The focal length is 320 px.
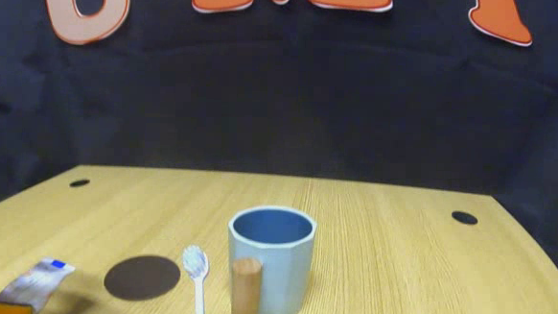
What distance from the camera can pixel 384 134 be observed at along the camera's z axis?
0.621m

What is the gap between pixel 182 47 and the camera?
0.597 metres

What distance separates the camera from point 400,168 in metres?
0.646

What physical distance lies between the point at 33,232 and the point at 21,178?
47.0 centimetres

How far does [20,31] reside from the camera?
544 mm

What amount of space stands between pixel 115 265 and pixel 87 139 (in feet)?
1.802

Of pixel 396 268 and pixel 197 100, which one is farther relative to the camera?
pixel 197 100

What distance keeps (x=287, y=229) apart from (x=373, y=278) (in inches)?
5.37

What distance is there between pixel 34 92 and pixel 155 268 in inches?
28.21

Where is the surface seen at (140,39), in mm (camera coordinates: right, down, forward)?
(-282, -312, 595)

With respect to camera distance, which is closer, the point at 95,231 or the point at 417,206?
the point at 95,231

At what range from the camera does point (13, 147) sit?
2.176ft

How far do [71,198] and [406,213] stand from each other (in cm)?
66.6

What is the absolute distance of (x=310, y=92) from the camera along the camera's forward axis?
24.04 inches

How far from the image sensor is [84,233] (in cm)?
39.3

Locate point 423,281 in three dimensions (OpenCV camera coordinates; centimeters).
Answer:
(18.7, 15.4, 31.7)

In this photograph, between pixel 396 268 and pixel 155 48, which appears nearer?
pixel 396 268

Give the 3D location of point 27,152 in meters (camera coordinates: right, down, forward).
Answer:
(-0.730, -0.053, 0.691)

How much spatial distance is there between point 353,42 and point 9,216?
0.784 meters

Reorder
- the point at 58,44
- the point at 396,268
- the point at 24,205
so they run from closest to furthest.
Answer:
the point at 396,268 → the point at 24,205 → the point at 58,44

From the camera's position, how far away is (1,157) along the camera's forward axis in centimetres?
63.6

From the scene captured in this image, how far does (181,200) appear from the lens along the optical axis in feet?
1.764

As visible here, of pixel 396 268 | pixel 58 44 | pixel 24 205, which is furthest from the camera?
pixel 58 44
